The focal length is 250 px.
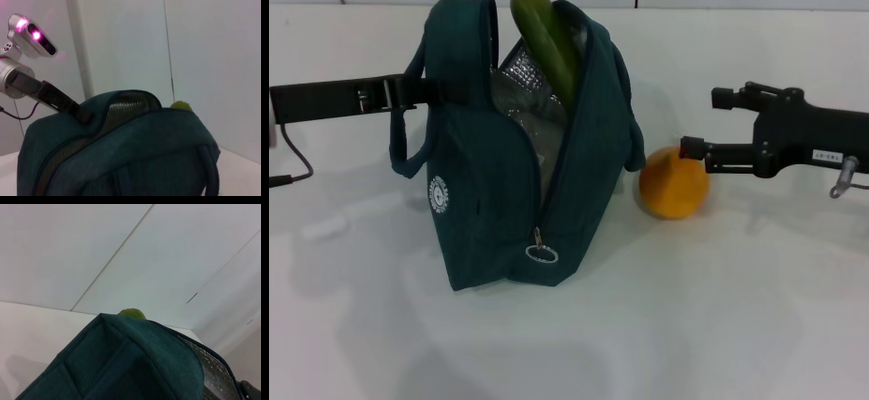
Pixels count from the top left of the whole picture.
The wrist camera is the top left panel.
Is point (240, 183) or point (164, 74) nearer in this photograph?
point (240, 183)

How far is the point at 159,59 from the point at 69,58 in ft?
2.706

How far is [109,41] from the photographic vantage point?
36.11 inches

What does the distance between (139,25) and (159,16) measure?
0.347 feet

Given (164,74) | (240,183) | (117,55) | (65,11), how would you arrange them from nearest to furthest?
(240,183) < (164,74) < (117,55) < (65,11)

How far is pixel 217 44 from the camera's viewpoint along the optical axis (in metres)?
0.465

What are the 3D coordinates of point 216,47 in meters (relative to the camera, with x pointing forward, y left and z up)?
(0.469, -0.157, 0.096)

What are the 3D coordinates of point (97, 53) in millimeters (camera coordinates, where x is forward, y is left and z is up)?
(1077, 159, 196)

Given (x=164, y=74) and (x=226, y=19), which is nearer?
(x=226, y=19)

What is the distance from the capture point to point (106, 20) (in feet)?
2.943

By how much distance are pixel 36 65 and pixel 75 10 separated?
14.20 inches

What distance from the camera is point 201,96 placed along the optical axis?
54.3 centimetres

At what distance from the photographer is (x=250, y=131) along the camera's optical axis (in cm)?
45.7

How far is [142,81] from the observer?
0.761m

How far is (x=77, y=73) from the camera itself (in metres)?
1.379

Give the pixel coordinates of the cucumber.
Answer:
(180, 106)

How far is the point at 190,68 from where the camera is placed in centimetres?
55.0

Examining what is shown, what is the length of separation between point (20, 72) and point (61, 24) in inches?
40.79
